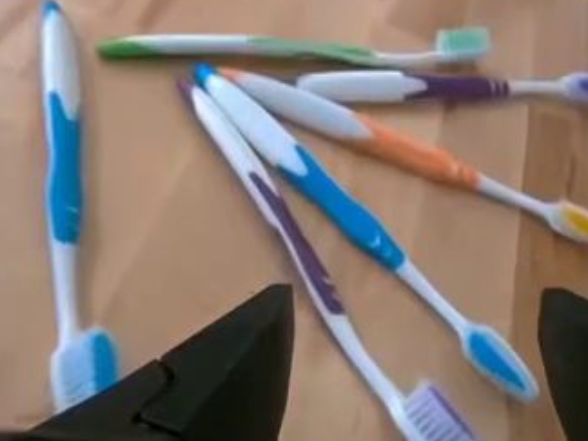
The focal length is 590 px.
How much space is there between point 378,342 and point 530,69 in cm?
19.1

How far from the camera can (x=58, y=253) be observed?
7.97 inches

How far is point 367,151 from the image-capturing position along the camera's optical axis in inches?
9.99

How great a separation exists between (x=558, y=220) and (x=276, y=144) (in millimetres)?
123

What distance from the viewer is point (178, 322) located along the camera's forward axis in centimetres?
19.9

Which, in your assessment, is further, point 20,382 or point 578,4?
point 578,4

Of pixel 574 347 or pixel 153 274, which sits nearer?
pixel 574 347

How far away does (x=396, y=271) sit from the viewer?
0.718ft

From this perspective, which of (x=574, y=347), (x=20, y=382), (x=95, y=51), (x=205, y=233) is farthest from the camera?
(x=95, y=51)

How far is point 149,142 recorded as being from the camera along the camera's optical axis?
0.780 feet

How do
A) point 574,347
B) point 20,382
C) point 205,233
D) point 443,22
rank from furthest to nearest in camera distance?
point 443,22 → point 205,233 → point 20,382 → point 574,347

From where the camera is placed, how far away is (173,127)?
0.799 ft

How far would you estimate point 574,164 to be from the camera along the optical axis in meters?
0.274

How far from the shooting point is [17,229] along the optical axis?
0.208 metres

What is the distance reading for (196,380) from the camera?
7.2 centimetres

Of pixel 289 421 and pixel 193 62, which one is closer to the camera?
pixel 289 421

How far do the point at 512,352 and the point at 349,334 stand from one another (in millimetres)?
59

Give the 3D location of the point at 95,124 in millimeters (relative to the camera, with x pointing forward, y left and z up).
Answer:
(238, 75, 37)

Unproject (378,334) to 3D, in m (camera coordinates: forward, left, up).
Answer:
(0.207, -0.031, -0.041)

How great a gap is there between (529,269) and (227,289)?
0.123m

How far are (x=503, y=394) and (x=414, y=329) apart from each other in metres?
0.039

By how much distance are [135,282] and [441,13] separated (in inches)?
8.88

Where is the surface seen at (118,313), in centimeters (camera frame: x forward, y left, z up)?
(19.8, 5.5, -3.0)
